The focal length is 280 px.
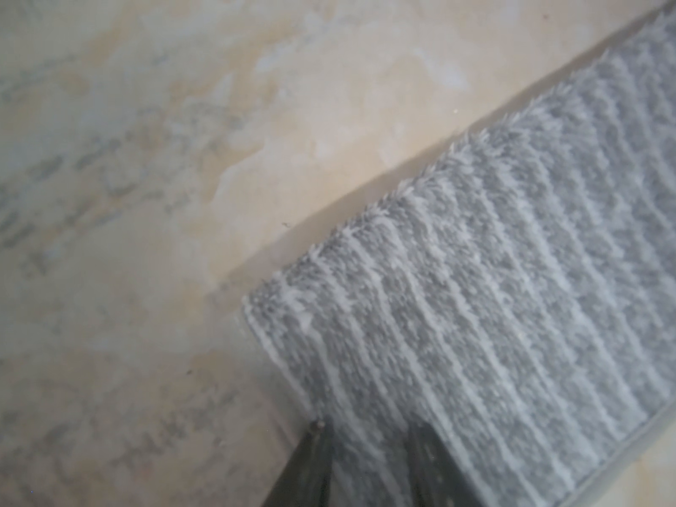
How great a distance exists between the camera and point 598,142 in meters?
0.099

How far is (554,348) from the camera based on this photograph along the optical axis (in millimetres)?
91

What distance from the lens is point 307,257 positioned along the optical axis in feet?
0.313

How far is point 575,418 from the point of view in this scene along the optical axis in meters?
0.091

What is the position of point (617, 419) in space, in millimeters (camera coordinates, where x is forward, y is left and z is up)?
(93, -100, -55)

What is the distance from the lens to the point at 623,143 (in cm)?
10.0

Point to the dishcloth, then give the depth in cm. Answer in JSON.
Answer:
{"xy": [517, 306], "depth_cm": 9.2}

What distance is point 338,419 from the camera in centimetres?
8.8

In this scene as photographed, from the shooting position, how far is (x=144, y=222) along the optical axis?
3.80 inches

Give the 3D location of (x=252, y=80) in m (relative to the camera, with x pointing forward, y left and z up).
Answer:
(0.103, 0.030, 0.057)

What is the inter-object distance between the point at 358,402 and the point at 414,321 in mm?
30

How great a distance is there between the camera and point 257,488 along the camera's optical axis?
0.090 meters

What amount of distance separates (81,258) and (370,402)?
0.329ft

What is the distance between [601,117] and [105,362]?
0.619 ft

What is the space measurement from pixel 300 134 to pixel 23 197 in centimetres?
8.8
